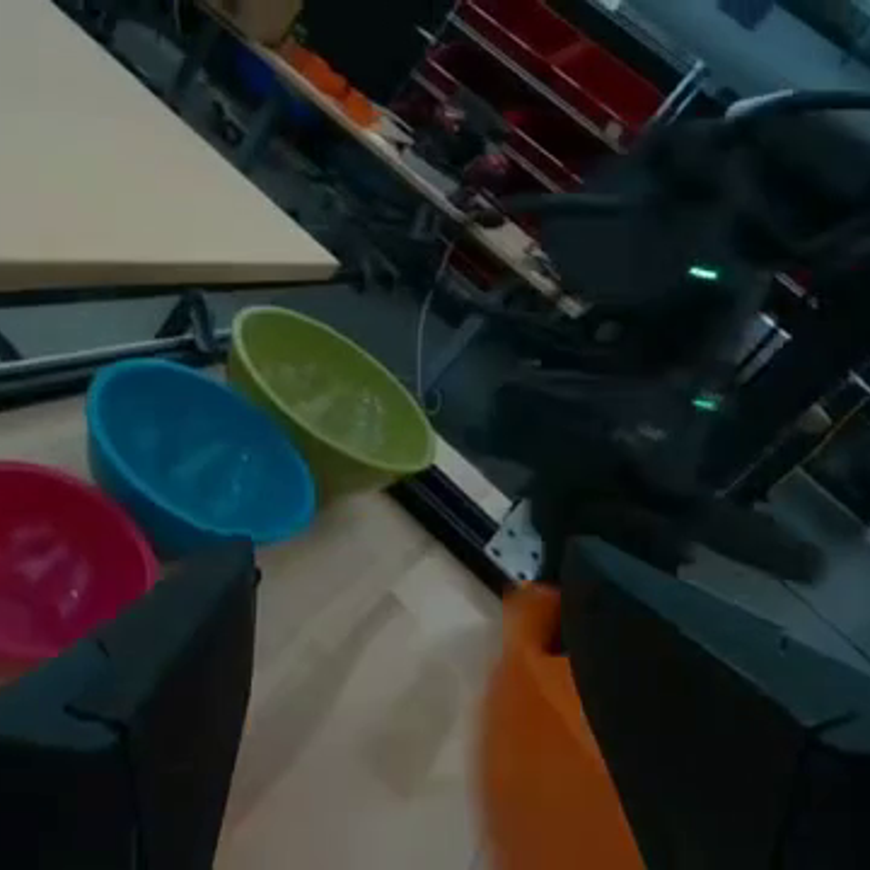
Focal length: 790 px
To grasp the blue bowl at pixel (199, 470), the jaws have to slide left.
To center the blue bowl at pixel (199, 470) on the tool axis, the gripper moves 11 cm to the left and 14 cm down.
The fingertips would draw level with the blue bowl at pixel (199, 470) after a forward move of 38 cm.
